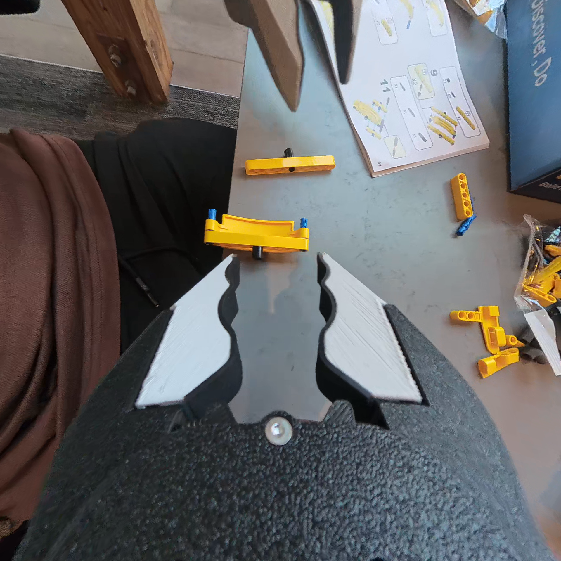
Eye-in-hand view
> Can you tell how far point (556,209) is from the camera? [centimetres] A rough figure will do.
22 centimetres from the camera.
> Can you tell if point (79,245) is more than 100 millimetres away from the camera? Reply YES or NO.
YES
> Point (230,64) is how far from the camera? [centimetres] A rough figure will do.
Somewhere near 97 centimetres.
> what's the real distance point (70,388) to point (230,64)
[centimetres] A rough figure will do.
Estimated: 125 centimetres.
